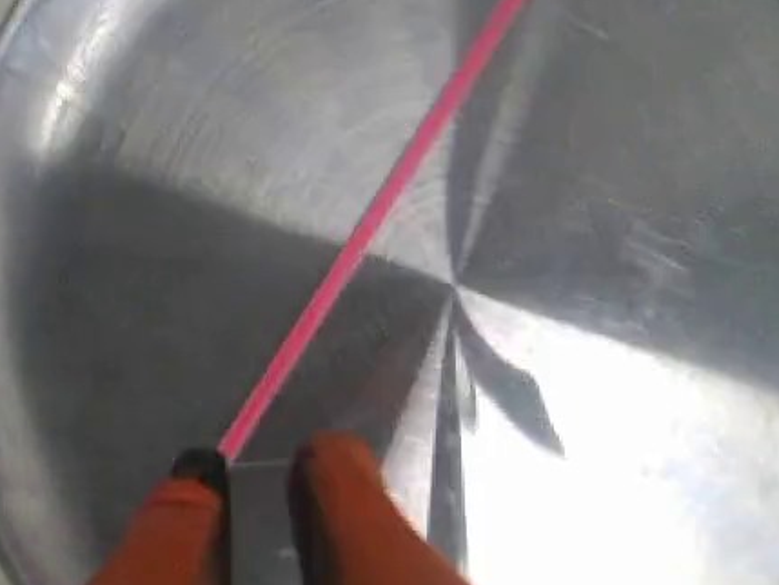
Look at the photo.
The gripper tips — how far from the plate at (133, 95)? 6.0 in
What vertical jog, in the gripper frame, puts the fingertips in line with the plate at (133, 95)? 1.3 in up
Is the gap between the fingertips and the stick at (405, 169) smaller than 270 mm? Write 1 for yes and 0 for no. 1
